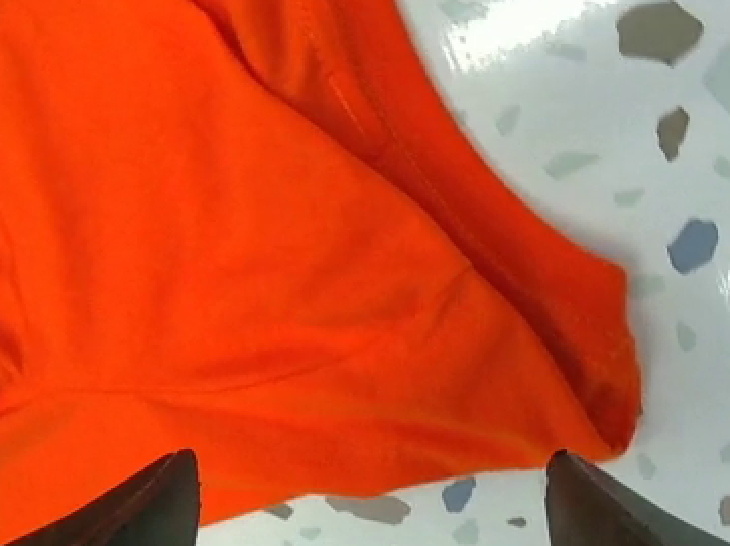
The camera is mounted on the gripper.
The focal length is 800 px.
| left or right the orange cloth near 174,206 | left |
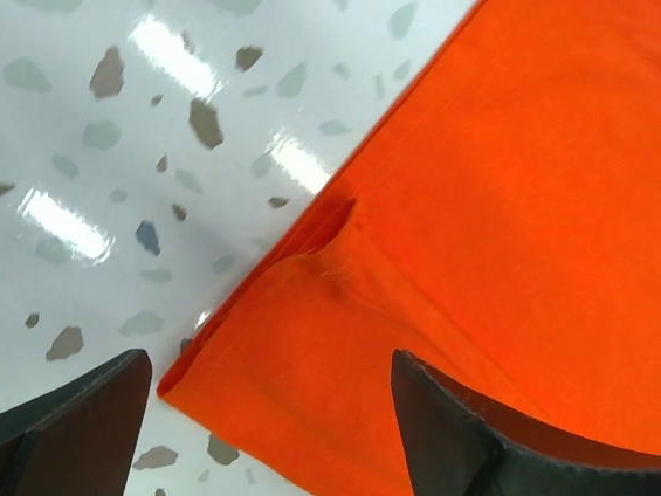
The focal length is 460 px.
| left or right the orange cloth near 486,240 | right |
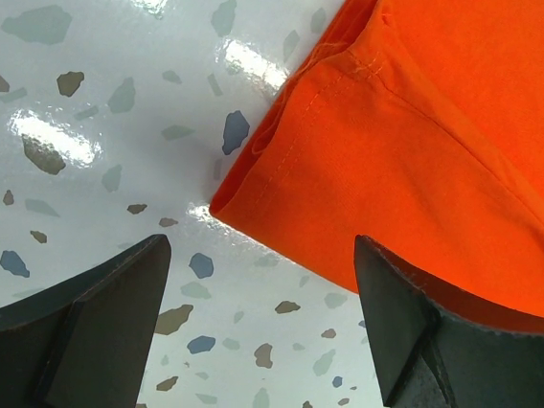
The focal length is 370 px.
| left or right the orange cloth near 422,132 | right |
